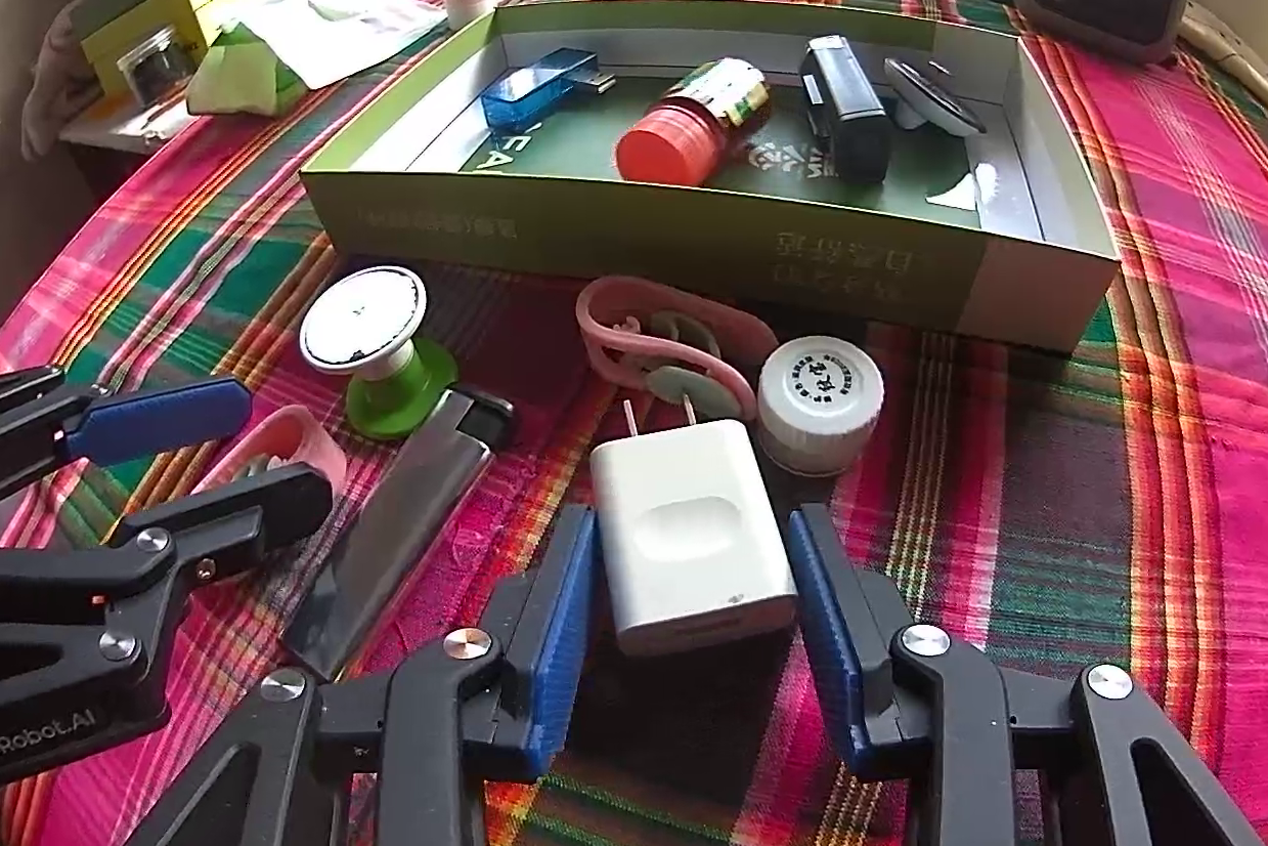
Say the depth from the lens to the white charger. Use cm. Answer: about 11.1 cm
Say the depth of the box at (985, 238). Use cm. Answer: about 13.3 cm
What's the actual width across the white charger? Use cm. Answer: about 3.1 cm
